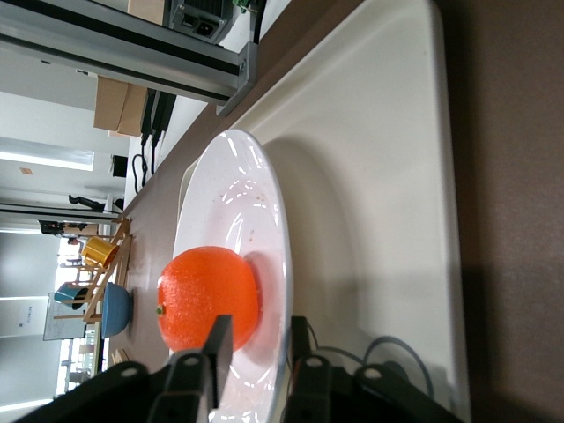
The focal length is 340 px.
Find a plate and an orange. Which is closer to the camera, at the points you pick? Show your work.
Plate: at (232, 211), depth ~ 28.3 cm
Orange: at (206, 282), depth ~ 20.8 cm
Depths: 20.8 < 28.3
Closer: orange
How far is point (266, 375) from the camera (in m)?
0.22
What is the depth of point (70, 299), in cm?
101.5
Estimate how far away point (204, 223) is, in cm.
30.9
